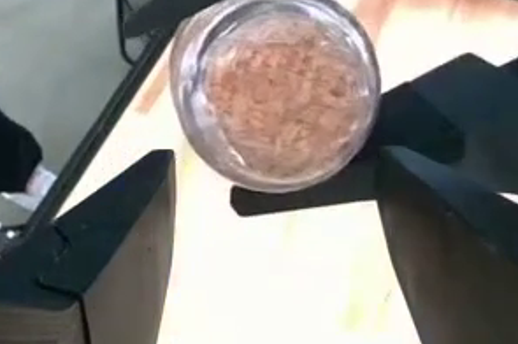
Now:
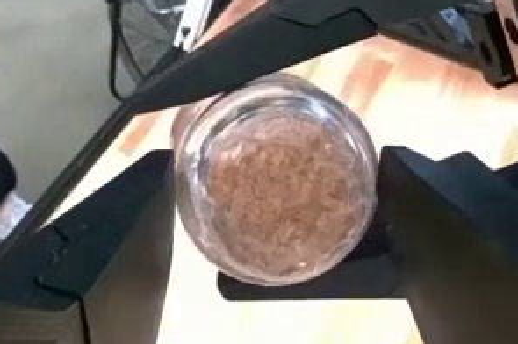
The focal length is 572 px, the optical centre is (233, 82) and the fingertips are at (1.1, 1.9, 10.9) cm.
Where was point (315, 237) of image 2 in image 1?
[319, 136]
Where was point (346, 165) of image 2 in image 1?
[345, 60]
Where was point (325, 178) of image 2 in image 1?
[324, 75]
